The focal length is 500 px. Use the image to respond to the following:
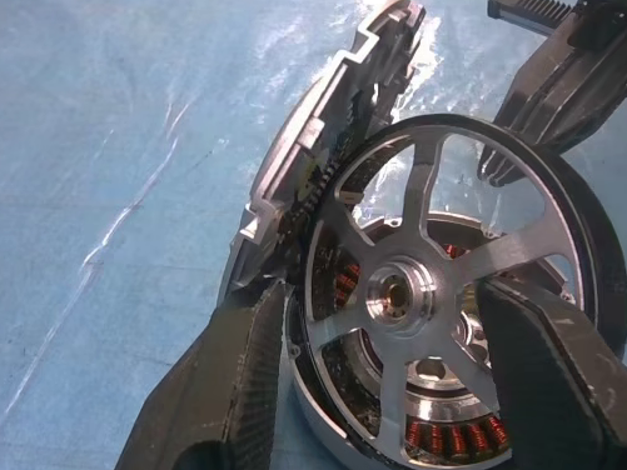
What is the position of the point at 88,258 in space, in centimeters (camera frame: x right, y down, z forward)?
(-9.9, 1.0, 21.8)

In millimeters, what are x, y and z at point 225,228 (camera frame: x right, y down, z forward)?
(-40, -3, 229)

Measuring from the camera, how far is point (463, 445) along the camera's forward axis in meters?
0.127

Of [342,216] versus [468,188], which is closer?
[342,216]

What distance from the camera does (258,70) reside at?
326 mm

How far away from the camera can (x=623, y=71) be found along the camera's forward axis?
0.160 meters

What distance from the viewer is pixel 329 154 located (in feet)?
0.405

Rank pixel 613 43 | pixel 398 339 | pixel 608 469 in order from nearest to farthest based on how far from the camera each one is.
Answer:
1. pixel 608 469
2. pixel 398 339
3. pixel 613 43

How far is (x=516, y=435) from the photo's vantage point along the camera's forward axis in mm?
83

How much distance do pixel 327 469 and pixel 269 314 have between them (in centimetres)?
9.0

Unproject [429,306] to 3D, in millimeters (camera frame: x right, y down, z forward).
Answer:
(28, 18, 118)

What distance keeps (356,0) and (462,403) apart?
35.3 cm

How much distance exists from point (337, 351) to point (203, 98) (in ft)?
0.704

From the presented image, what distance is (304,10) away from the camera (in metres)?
0.385

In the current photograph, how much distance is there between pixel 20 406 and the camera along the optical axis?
173 mm

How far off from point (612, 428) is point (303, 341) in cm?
9.0

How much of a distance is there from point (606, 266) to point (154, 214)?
0.635 feet

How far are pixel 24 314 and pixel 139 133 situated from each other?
12.3 centimetres

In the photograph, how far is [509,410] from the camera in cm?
8.6

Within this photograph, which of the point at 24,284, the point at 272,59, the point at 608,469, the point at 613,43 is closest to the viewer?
the point at 608,469

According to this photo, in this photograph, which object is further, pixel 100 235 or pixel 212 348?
pixel 100 235

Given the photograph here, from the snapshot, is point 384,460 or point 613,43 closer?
point 384,460

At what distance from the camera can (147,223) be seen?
232 mm
